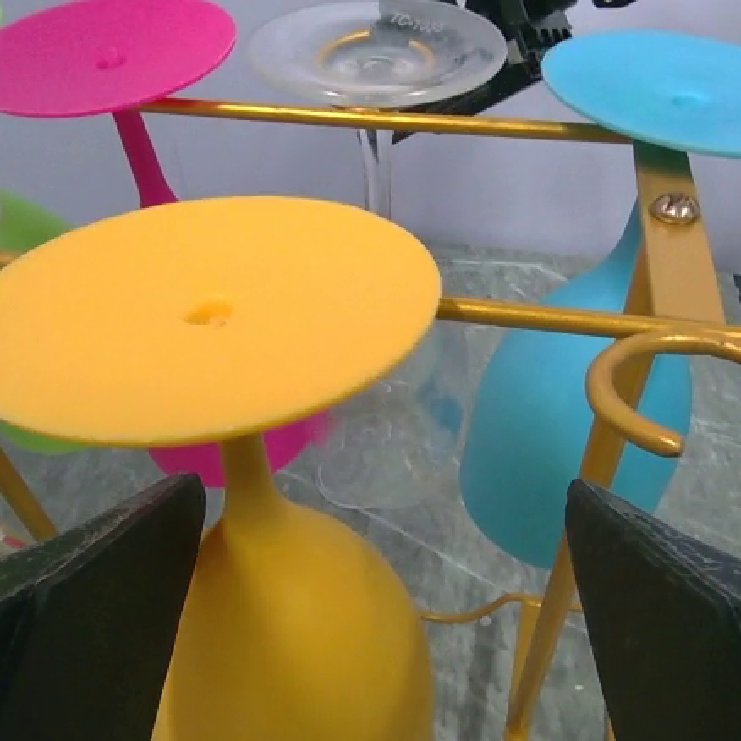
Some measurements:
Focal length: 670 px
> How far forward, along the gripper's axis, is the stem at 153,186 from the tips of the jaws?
Projected onto the approach axis, the distance from the fingertips to the stem at 153,186 comes to 11.3cm.
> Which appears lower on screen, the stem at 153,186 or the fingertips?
The fingertips are lower in the shot.
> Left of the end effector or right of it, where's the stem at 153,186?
In this image, the stem at 153,186 sits on the gripper's left.
